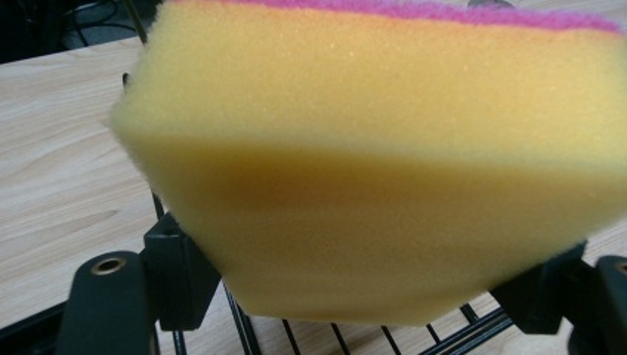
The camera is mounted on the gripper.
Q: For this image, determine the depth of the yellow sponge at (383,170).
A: It's about 4 cm away.
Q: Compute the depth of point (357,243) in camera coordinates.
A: Looks like 5 cm.
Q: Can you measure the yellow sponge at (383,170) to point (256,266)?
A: Around 4 cm.
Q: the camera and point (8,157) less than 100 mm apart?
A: No.
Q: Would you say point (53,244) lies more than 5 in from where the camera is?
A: Yes.
